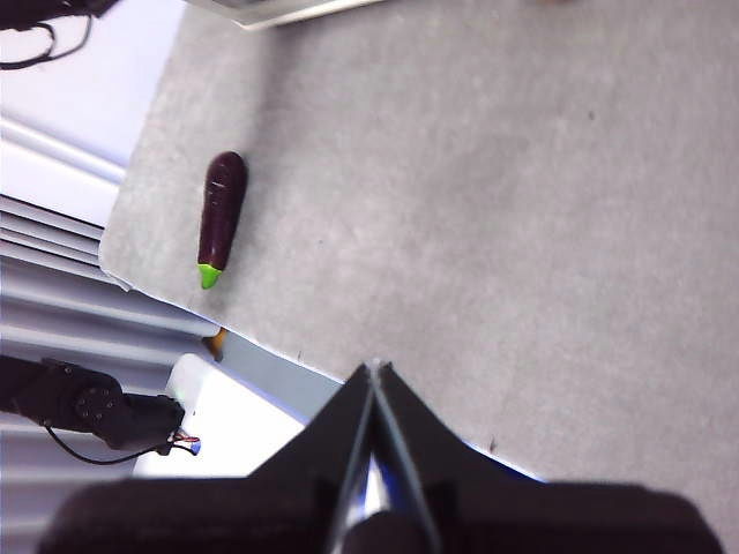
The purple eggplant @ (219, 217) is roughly four centimetres across.
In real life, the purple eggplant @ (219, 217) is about seventeen centimetres long.
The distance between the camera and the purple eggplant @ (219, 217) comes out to sixty-two centimetres.
